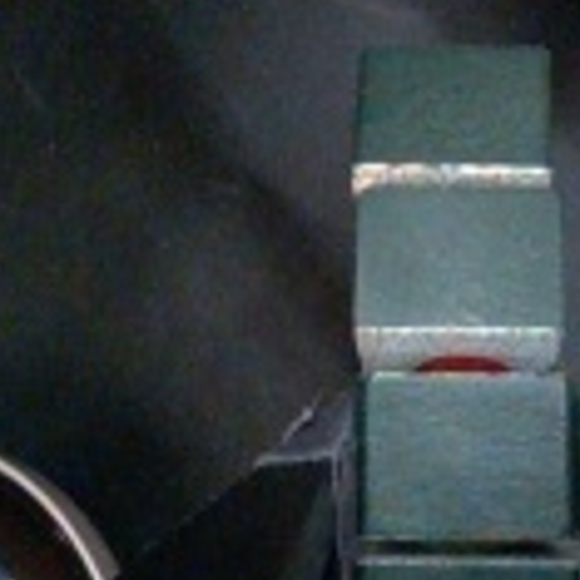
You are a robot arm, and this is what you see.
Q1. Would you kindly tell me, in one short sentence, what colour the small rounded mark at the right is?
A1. The small rounded mark is red.

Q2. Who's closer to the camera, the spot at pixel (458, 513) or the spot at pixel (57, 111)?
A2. The spot at pixel (458, 513).

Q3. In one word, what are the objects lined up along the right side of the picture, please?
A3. Blocks

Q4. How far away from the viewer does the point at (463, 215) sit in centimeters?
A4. 12.9cm.

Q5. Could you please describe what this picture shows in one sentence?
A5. A column of green, block-like pieces with pale edges runs down the right side against a dark, blurry background, with part of a curved, light-coloured rim at the bottom left.

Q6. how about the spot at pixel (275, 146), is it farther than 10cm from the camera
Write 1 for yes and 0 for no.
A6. 1

